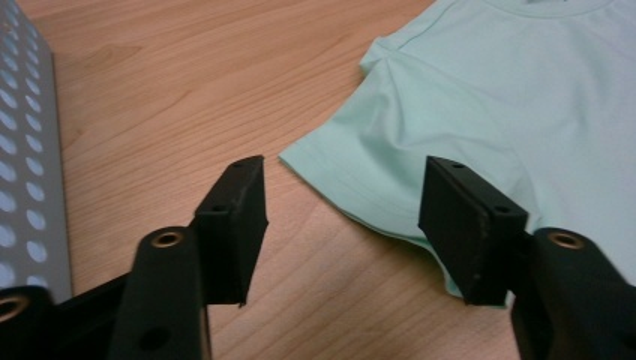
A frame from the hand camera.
Quick one: depth of the spot at pixel (249, 338)? Reply in plain English.
Roughly 12.5 cm.
Seen from the camera, which is farther off, the spot at pixel (236, 339) or the spot at pixel (509, 128)? Reply in plain English.
The spot at pixel (509, 128).
Estimate depth: the spot at pixel (287, 255). Reply in plain English.
It's roughly 14.2 cm from the lens.
